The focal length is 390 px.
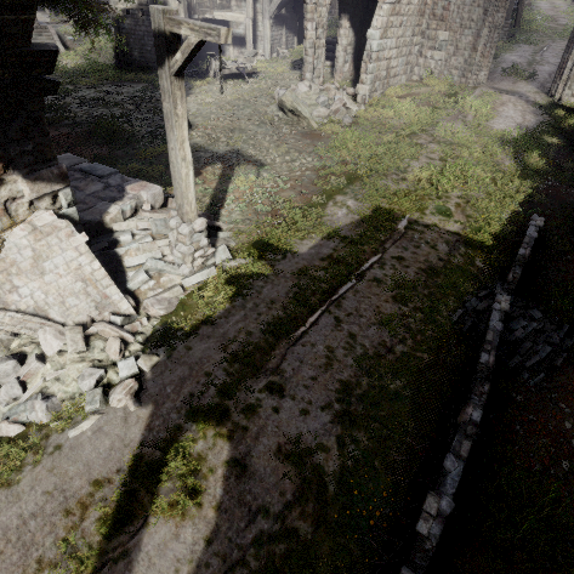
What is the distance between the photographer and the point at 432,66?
1796 centimetres

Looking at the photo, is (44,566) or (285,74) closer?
(44,566)

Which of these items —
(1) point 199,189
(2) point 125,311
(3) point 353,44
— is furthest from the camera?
(3) point 353,44

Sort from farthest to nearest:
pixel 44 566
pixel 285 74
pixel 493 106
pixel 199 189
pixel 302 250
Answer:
pixel 285 74 → pixel 493 106 → pixel 199 189 → pixel 302 250 → pixel 44 566

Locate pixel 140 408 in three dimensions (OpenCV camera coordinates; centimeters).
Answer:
(-211, 174, 613)

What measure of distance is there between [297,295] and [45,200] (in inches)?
183

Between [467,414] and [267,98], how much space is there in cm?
1639

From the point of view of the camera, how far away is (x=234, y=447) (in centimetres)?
566

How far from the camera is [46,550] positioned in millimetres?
4913

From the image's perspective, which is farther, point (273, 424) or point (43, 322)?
point (43, 322)

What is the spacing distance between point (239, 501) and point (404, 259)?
571 cm

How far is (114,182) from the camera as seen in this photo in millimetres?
9551

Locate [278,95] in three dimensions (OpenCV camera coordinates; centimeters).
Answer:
(-33, -833, 1624)

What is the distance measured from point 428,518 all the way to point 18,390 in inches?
232

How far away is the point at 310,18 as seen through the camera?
15806mm

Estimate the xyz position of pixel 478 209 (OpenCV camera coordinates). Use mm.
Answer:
(5177, -2099, 9836)

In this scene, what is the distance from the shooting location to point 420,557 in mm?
4186

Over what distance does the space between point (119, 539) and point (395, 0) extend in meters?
18.1

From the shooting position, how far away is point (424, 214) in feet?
32.2

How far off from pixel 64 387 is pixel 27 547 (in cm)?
205

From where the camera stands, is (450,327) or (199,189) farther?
(199,189)

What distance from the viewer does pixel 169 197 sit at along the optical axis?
10.8 metres

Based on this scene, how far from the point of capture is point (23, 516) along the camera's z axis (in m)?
5.15
